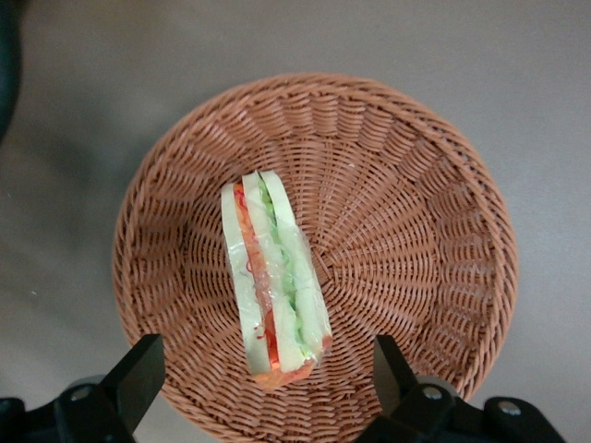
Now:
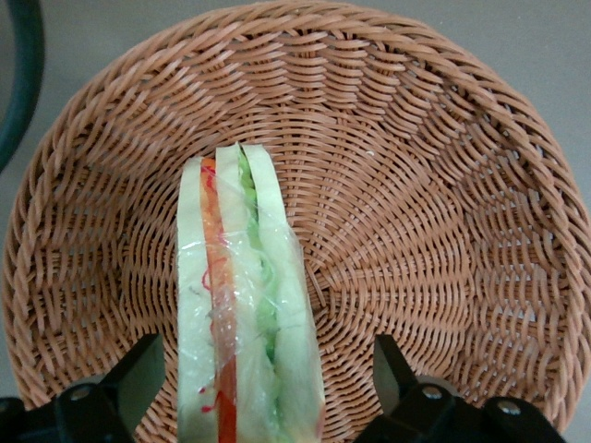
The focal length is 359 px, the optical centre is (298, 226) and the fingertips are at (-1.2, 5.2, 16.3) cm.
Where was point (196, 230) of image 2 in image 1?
[237, 235]
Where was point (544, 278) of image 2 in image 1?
[480, 242]
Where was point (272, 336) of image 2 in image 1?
[292, 295]
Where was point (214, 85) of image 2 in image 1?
[236, 133]
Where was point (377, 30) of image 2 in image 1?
[341, 89]
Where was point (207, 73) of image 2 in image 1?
[230, 127]
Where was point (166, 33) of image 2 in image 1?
[202, 108]
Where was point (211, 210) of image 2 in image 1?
[245, 221]
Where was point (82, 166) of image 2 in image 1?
[155, 200]
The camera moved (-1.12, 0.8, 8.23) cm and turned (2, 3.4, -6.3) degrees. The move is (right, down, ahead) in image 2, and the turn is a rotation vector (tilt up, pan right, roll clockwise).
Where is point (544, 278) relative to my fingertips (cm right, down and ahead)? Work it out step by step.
In image 1: (480, 242)
Lens distortion: small
Corrected for the turn = (480, 242) rotated by (-2, -3.4, 6.3) degrees = (451, 272)
Parallax in x = 451 - 544 = -93 px
Pixels from centre = 451 - 298 = 153 px
Depth = (focal length · move right - pixels from centre · move ahead) / parallax = (359 · (-1.12) - 153 · 8.23) / (-93) = (-402.08 - 1259.19) / (-93) = -1661.27 / (-93) = 17.9 cm
Right of the camera = (x - centre x) · depth / focal length = (544 - 298) · 17.9 / 359 = 12.3 cm
Down from the camera = (y - centre y) · depth / focal length = (278 - 226) · 17.9 / 359 = 2.6 cm
Offset = (right, down, depth) - fingertips = (12.3, 2.6, 17.9) - (-1.2, 5.2, 16.3) = (13.5, -2.6, 1.6) cm
If I closed now, would that point be between the fingertips? no
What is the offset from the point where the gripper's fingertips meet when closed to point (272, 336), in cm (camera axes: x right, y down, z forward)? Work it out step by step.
In image 1: (292, 295)
Lens distortion: small
Corrected for the turn = (292, 295) rotated by (-2, -3.4, 6.3) degrees = (262, 306)
Parallax in y = 306 - 336 = -30 px
Pixels from centre = 306 - 226 = 80 px
Depth = (focal length · move down - pixels from centre · move ahead) / parallax = (359 · 0.8 - 80 · 8.23) / (-30) = (287.2 - 658.4) / (-30) = -371.2 / (-30) = 12.4 cm
Right of the camera = (x - centre x) · depth / focal length = (272 - 298) · 12.4 / 359 = -0.9 cm
Down from the camera = (y - centre y) · depth / focal length = (336 - 226) · 12.4 / 359 = 3.8 cm
Offset = (right, down, depth) - fingertips = (-0.9, 3.8, 12.4) - (-1.2, 5.2, 16.3) = (0.3, -1.4, -3.9) cm
If I closed now, would that point be between the fingertips? no
